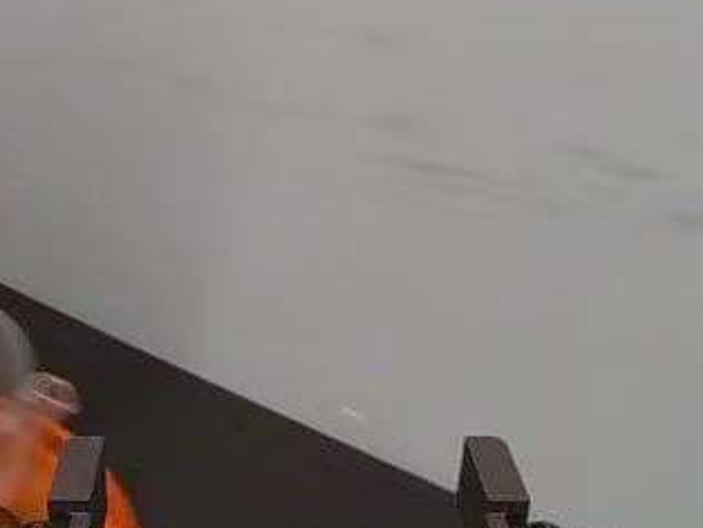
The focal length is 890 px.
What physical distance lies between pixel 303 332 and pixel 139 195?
0.14 m

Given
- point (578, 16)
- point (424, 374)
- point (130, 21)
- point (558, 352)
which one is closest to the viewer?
point (578, 16)

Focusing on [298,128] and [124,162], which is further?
[124,162]

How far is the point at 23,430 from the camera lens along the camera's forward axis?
1.132 feet

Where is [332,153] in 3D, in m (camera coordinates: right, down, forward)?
(-0.011, -0.061, 0.479)

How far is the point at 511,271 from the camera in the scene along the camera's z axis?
0.44m

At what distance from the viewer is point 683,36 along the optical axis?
1.241 ft

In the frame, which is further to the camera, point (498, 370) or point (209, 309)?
point (209, 309)

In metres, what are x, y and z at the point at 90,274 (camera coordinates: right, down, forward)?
(-0.182, 0.007, 0.603)

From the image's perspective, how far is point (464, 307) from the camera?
18.18 inches

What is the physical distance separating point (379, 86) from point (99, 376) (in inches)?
9.81

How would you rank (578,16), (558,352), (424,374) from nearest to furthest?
1. (578,16)
2. (558,352)
3. (424,374)

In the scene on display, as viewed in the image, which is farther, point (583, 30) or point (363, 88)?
point (363, 88)

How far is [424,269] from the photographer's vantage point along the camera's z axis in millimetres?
468

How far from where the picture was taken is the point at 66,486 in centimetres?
16.1

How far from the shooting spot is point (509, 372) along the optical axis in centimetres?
45.7

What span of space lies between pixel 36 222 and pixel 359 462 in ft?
0.98

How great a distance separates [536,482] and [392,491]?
0.236 feet

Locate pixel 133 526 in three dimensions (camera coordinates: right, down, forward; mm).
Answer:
(-97, 116, 390)

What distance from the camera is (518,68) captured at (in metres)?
0.42

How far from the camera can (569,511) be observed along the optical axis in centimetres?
45.9

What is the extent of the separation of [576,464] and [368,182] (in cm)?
17.4

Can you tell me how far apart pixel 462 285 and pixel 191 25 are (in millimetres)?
218
